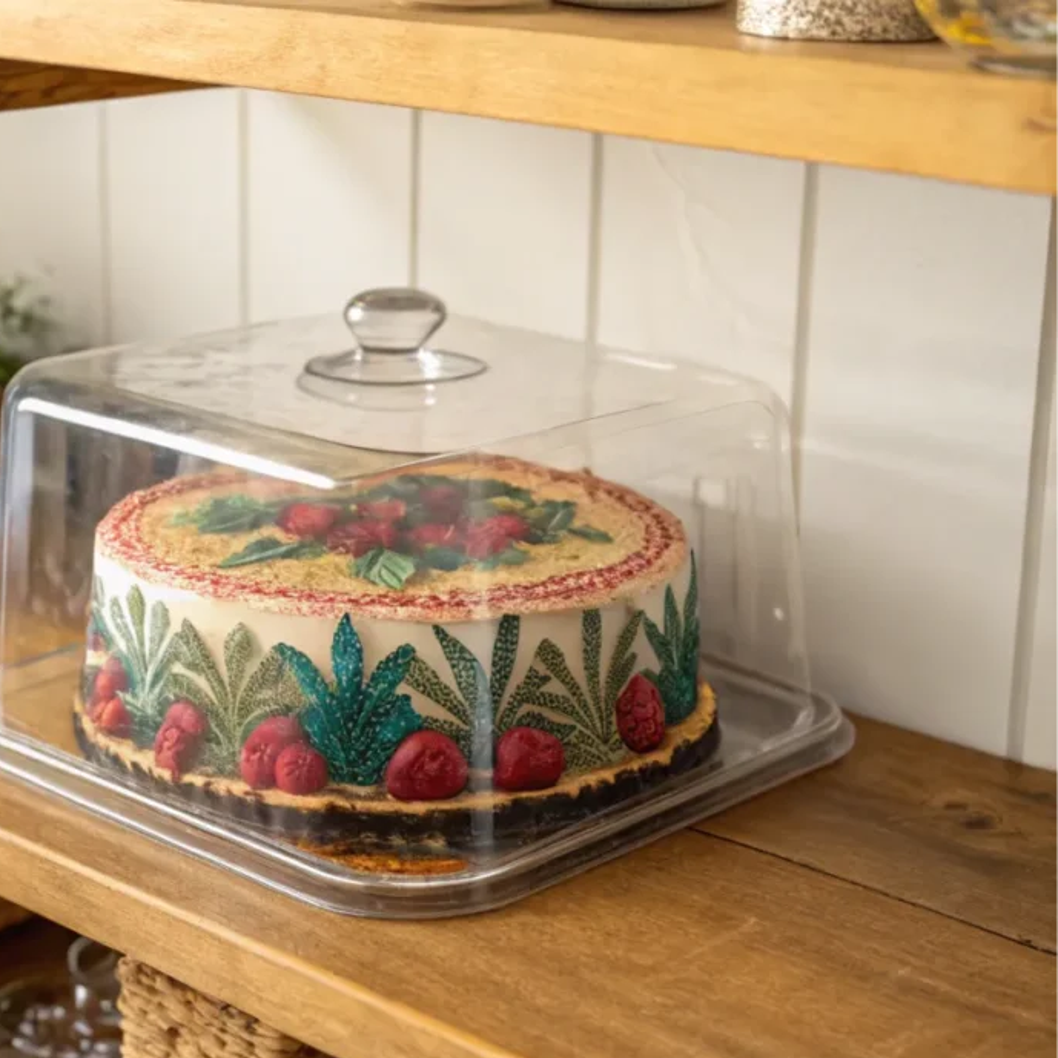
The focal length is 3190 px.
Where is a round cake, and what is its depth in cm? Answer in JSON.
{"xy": [396, 654], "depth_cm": 132.8}
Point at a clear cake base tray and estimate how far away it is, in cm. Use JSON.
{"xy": [489, 879], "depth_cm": 132.1}
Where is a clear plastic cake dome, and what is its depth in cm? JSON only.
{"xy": [392, 604], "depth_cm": 133.0}
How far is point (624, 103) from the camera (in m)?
1.247
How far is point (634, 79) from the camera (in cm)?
124.2
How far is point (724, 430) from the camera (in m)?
1.482
